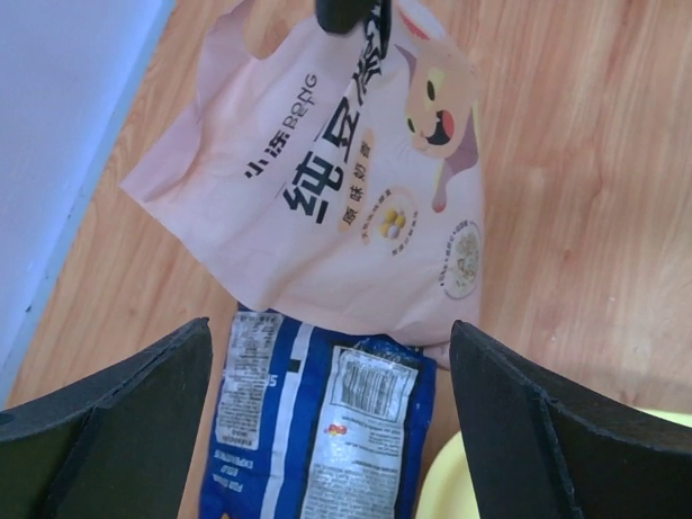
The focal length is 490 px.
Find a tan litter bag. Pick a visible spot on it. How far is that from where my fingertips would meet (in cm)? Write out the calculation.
Where the fingertips would meet: at (329, 331), depth ≈ 14.9 cm
Tan litter bag: at (306, 177), depth ≈ 22.0 cm
Forward = object depth − fingertip depth = 22.0 − 14.9 = 7.1 cm
Right of the fingertips ≈ -1.1 cm
Down from the fingertips ≈ -6.1 cm
Straight-line distance = √(forward² + right² + down²) = √(7.1² + (-1.1)² + (-6.1)²) = 9.4 cm
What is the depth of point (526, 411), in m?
0.092
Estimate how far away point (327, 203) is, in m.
0.224
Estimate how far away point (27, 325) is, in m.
0.487
